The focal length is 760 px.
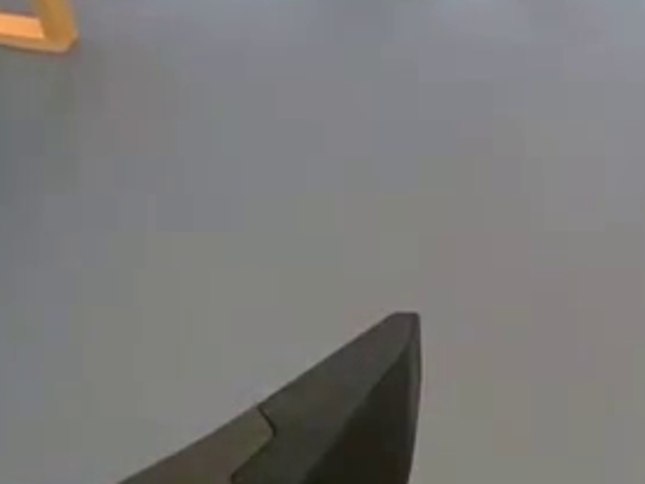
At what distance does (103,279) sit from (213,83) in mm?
151

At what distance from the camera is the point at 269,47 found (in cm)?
49.9

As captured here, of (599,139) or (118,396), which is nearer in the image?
(118,396)

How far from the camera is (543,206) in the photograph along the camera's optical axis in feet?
1.302

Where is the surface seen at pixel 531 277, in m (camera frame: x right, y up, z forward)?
(0.104, -0.018, 0.368)

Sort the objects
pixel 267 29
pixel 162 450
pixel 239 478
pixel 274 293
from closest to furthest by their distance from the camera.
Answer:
pixel 239 478, pixel 162 450, pixel 274 293, pixel 267 29

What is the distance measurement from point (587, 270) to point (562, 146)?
0.309 ft

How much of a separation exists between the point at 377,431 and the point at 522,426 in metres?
0.255

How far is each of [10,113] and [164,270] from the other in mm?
151

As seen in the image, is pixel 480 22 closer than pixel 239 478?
No

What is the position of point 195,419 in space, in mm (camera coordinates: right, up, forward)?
(-49, -72, 332)

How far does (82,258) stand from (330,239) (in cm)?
11.5

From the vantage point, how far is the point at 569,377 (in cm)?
32.8

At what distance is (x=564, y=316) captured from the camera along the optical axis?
1.149ft

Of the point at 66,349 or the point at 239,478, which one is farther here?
the point at 66,349

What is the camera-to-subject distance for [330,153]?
0.432m

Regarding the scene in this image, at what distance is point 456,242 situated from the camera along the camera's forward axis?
384 mm

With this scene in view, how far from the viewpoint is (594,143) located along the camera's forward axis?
427 millimetres

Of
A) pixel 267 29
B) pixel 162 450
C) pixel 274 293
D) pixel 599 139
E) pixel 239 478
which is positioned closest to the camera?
pixel 239 478

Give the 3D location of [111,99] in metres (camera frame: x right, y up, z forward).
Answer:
(-0.117, 0.082, 0.469)

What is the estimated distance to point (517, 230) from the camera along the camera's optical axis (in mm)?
388

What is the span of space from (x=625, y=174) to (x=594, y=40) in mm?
134

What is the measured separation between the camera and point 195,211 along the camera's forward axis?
409 mm
